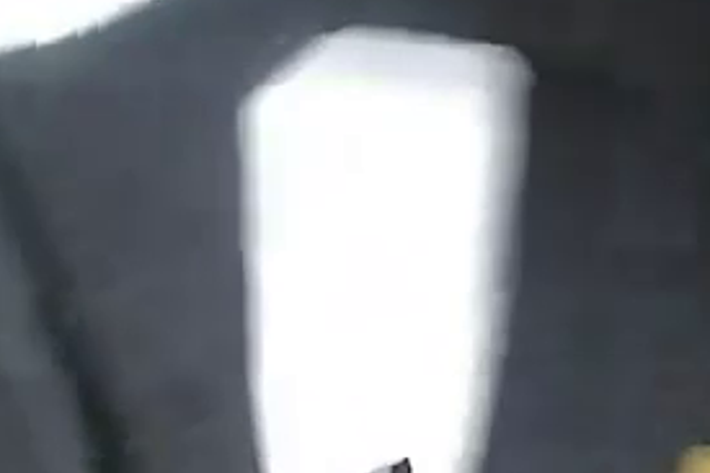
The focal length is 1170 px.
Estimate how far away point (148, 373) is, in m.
0.153
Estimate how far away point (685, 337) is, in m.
0.147
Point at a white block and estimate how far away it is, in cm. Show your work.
Pixel: (383, 241)
Endpoints: (247, 260), (506, 284)
Size in pixels = √((506 − 247)² + (284 − 260)²) = 260 px
Physical size ≈ 3.2 cm
Depth = focal length × physical size / size in pixels = 1170 × 3.2 / 260 = 14.4 cm
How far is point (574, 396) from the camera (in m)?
0.150
